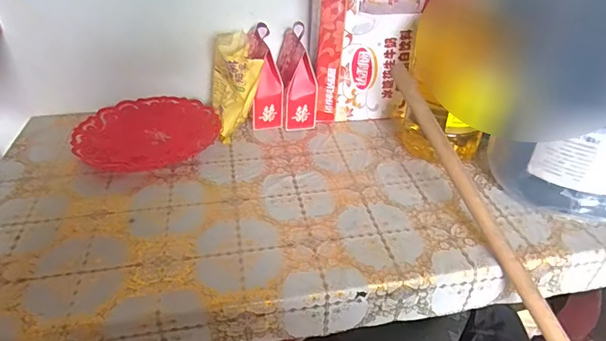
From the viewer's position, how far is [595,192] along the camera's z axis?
0.675 metres

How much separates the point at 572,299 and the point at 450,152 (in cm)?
48.8

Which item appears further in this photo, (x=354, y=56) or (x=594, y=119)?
(x=354, y=56)

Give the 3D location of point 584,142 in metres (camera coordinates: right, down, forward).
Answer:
(0.446, -0.045, 0.650)

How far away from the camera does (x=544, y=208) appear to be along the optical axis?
0.724 meters

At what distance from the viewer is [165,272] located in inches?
23.99

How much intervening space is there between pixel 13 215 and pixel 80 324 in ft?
0.939

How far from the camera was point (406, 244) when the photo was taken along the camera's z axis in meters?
0.667

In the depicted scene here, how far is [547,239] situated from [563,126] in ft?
0.610

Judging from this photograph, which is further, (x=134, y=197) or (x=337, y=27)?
(x=337, y=27)

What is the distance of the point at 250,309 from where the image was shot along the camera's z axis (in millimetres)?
573

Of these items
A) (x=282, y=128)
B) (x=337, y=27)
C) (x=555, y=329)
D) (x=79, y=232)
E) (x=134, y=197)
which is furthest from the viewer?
(x=282, y=128)

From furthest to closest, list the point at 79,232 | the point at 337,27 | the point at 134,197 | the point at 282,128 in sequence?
the point at 282,128
the point at 337,27
the point at 134,197
the point at 79,232

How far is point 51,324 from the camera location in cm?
53.2

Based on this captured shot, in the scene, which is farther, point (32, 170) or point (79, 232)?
point (32, 170)

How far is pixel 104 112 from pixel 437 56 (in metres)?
0.765

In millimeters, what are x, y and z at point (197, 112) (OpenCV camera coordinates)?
(-249, -137, 967)

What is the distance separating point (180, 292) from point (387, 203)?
390 mm

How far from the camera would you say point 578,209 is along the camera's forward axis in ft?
2.284

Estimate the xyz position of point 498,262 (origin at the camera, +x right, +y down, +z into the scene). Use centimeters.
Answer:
(29.8, 14.0, 62.6)

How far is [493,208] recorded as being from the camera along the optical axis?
0.752m

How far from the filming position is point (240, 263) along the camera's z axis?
626 mm

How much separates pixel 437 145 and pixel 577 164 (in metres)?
0.224
